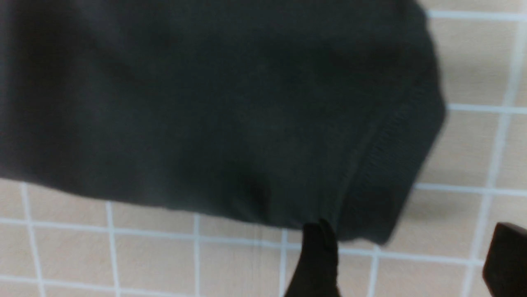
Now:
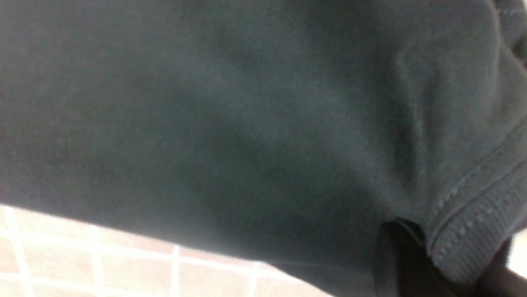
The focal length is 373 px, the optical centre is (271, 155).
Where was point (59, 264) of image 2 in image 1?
out of view
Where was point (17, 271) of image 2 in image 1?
out of view
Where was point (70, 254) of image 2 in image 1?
out of view
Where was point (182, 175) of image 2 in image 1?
out of view
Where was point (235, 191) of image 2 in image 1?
out of view
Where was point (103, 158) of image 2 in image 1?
out of view
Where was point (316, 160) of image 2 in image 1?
out of view
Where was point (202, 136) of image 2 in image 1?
out of view
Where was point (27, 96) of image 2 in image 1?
out of view
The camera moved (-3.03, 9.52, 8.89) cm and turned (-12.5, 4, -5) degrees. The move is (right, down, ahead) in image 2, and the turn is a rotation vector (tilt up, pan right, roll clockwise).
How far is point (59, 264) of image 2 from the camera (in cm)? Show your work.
Match in image 1: out of view, so can't triangulate
Depth by eye: about 23.3 cm
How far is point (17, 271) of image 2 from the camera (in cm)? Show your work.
Match in image 1: out of view, so can't triangulate
Depth by eye: about 24.0 cm
